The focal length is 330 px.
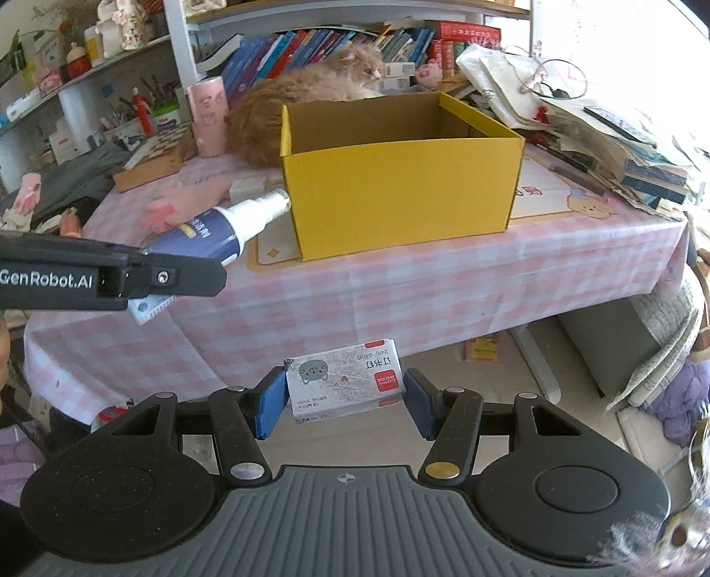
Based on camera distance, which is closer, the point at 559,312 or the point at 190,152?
the point at 559,312

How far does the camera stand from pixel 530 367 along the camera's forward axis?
1.040 metres

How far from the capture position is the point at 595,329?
2.838ft

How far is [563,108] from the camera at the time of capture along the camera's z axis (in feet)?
1.493

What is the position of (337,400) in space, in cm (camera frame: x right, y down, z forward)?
(-0.2, 4.3, 13.1)

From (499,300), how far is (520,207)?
13.0 centimetres

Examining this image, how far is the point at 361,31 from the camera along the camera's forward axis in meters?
0.677

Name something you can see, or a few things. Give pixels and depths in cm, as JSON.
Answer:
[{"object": "small staple box", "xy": [345, 384], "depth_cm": 13.5}]

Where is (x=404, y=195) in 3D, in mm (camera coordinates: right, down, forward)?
(59, -96, 306)

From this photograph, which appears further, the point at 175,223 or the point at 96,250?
the point at 175,223

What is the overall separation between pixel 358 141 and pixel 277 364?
0.345 metres

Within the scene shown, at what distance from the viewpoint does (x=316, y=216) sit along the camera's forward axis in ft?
1.016

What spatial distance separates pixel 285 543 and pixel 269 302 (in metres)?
0.315

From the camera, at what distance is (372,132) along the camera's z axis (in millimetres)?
457

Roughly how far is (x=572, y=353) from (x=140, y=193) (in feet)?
4.686

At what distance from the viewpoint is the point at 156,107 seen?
0.768m

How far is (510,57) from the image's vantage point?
629mm

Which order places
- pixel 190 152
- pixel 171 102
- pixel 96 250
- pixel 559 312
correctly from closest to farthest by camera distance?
pixel 96 250 < pixel 559 312 < pixel 190 152 < pixel 171 102
